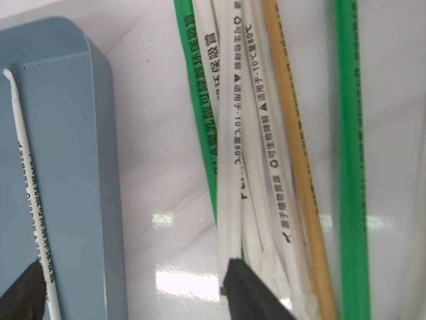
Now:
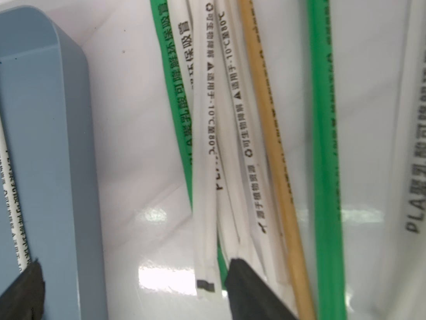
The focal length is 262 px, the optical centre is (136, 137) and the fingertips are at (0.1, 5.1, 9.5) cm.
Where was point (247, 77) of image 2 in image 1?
[273, 89]
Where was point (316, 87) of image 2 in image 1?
[343, 100]
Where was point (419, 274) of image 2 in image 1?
out of view
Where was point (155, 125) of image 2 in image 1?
[178, 133]
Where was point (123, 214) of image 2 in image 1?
[145, 219]
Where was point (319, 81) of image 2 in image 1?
[346, 95]
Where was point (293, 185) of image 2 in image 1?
[319, 196]
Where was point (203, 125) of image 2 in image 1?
[229, 136]
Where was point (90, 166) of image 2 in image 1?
[113, 173]
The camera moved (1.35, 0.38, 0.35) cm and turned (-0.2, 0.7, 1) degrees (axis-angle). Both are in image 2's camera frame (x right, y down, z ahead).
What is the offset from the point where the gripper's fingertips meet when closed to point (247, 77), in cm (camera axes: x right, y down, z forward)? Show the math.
Same point in image 1: (273, 89)
Lens distortion: small
With the camera's turn undone = (273, 89) rotated by (0.2, -0.7, -1) degrees = (268, 86)
Shift in x = 268 − 247 = 21 px
Pixels from centre = 268 − 136 = 132 px
Depth = (focal length × move right − pixels from centre × move ahead) / shift = (262 × 1.35 − 132 × 0.35) / 21 = (353.7 − 46.2) / 21 = 307.5 / 21 = 14.6 cm
Right of the camera ≈ 6.3 cm
Down from the camera ≈ -3.1 cm
From the fingertips = (right, down, depth) − fingertips = (6.3, -3.1, 14.6) − (0.1, 5.1, 9.5) = (6.2, -8.2, 5.1) cm
Between the fingers? no
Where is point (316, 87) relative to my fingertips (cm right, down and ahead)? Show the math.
Same point in image 1: (343, 100)
Lens distortion: small
With the camera's turn undone = (343, 100) rotated by (0.2, -0.7, -1) degrees = (337, 96)
Shift in x = 337 − 316 = 21 px
Pixels from centre = 337 − 136 = 201 px
Depth = (focal length × move right − pixels from centre × move ahead) / shift = (262 × 1.35 − 201 × 0.35) / 21 = (353.7 − 70.35) / 21 = 283.35 / 21 = 13.5 cm
Right of the camera ≈ 9.3 cm
Down from the camera ≈ -2.4 cm
From the fingertips = (right, down, depth) − fingertips = (9.3, -2.4, 13.5) − (0.1, 5.1, 9.5) = (9.2, -7.5, 4.0) cm
Between the fingers? no
